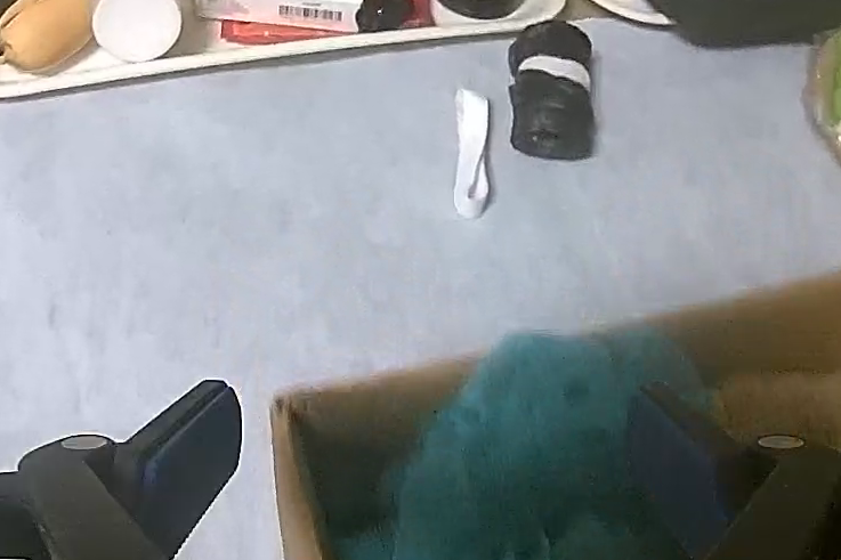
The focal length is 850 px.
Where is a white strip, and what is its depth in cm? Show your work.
Pixel: (566, 69)
Edge pixels: (524, 60), (591, 78)
Apparent size = √((591 - 524)² + (78 - 60)²) = 69 px
Real size ≈ 4.2 cm
Distance from the camera = focal length · real size / apparent size = 850 · 4.2 / 69 = 51.7 cm
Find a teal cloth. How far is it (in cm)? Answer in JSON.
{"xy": [515, 521], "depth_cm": 17.0}
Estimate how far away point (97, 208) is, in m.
0.423
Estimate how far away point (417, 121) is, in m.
0.495
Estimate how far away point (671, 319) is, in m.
0.232
